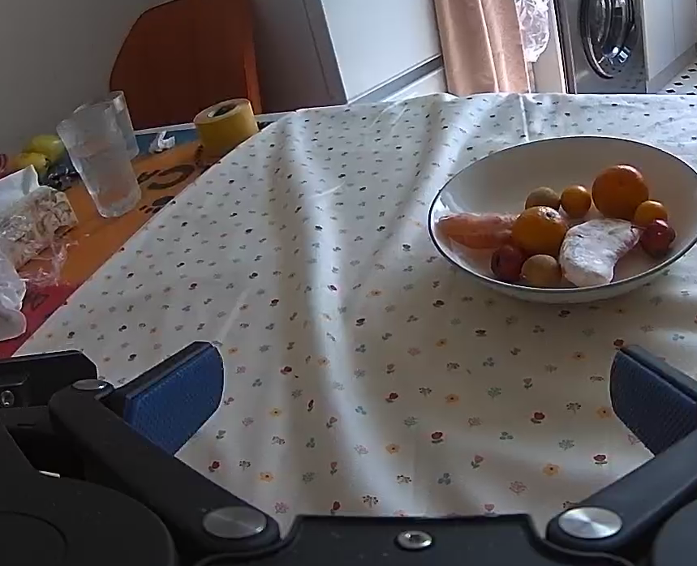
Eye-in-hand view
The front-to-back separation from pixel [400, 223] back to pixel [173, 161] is 11.5 inches.
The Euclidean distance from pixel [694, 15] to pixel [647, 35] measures 22.6 inches.
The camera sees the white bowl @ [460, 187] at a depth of 18.5 inches.
